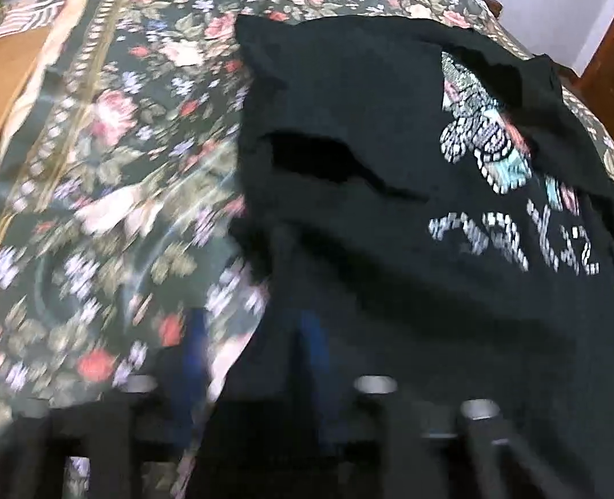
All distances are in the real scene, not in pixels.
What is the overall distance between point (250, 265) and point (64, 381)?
0.13m

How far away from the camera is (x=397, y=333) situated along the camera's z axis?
0.15m

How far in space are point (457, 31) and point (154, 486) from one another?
1.365ft

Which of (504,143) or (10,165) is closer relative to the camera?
(504,143)

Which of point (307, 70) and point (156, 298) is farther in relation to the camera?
point (307, 70)

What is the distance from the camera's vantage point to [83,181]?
0.26 meters

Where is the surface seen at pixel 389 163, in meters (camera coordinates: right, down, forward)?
(0.045, -0.045, 0.182)

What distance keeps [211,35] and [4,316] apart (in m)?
0.40

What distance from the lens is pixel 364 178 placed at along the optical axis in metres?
0.18

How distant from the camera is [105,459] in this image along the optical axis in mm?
49

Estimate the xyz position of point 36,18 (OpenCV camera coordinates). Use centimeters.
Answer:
(-54.0, -47.8, 43.9)

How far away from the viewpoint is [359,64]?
22.4 centimetres

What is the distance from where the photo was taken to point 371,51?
23.4 cm

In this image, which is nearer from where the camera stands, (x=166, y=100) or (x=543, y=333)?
(x=543, y=333)

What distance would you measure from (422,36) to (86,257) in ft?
1.08

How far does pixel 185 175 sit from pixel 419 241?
0.446ft

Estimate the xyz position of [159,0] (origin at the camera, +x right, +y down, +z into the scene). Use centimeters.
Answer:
(-19.8, -35.6, 37.5)

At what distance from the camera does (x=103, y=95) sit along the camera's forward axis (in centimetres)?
28.5

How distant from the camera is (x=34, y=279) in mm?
170

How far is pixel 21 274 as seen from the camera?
0.17m

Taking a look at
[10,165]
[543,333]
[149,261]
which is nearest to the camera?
[543,333]

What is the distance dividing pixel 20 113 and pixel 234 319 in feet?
1.02

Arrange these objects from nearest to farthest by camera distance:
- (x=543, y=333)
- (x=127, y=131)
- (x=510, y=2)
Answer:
1. (x=543, y=333)
2. (x=127, y=131)
3. (x=510, y=2)
